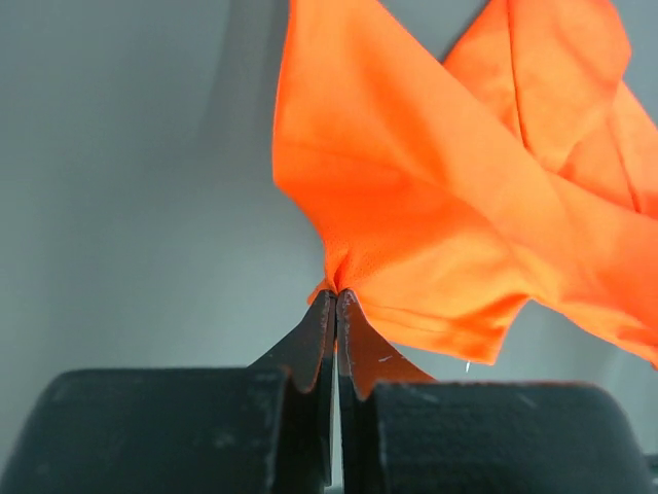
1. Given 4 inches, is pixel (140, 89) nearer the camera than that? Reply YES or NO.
NO.
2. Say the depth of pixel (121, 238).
10 inches.
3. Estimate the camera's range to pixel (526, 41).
12 inches.
